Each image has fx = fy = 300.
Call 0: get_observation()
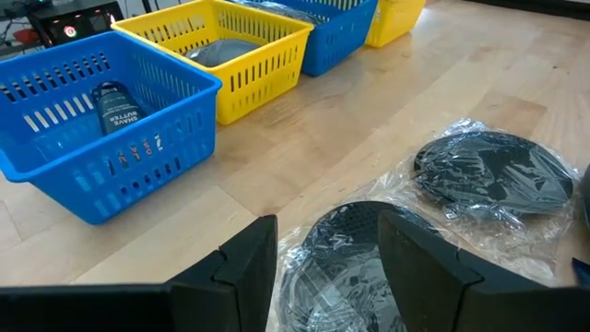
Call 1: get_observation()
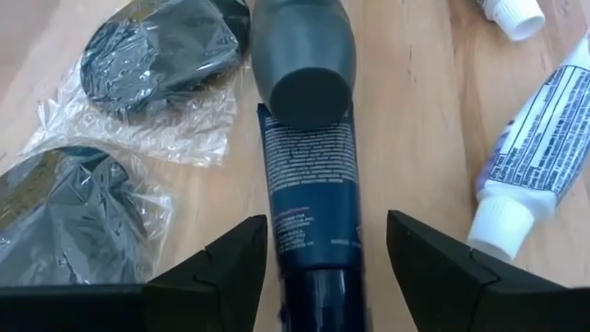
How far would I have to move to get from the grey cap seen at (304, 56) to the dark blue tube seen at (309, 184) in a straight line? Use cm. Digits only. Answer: 4.3
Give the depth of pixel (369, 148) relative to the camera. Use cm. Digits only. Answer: 13.1
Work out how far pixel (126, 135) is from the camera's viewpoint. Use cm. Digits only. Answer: 14.0
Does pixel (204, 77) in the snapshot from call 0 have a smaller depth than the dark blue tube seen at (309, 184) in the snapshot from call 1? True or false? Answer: false
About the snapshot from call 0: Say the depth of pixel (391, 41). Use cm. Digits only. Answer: 36.5
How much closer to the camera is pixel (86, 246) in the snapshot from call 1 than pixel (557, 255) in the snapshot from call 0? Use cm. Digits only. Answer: 3.9
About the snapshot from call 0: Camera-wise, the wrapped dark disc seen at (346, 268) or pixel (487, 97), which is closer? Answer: wrapped dark disc seen at (346, 268)
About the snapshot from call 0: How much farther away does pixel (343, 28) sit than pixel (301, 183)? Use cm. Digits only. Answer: 9.3
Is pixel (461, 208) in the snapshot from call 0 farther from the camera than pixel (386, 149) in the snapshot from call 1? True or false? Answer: true
